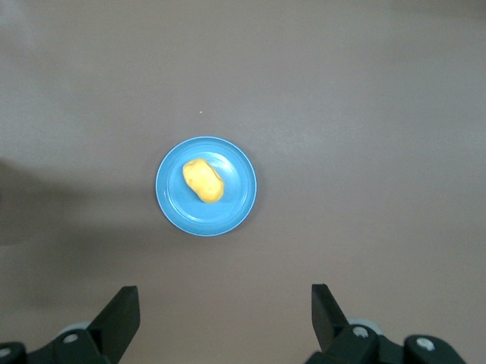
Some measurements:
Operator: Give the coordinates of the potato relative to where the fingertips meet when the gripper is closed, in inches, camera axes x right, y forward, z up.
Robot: [-2.7, 14.9, 2.7]
